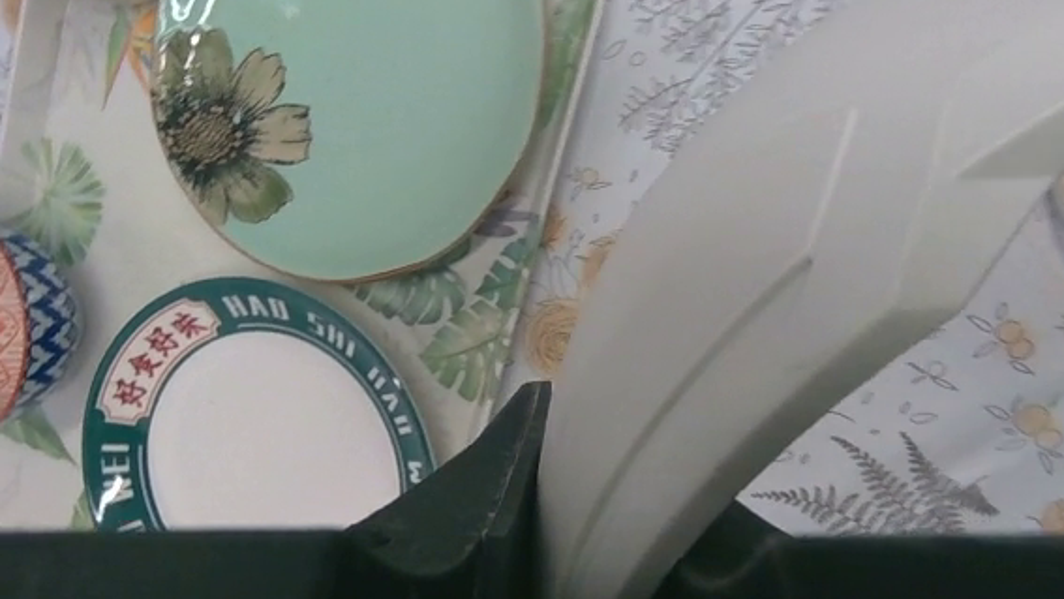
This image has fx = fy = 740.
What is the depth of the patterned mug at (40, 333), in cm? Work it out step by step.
Physical size ≈ 7.5 cm
Opposite edges: (40, 246), (40, 399)
Size in the image = 399 - 246 = 153 px
Distance = focal length · physical size / size in the image = 740 · 7.5 / 153 = 36.3 cm
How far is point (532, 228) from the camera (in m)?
0.332
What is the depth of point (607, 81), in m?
0.327
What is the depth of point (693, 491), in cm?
7.1
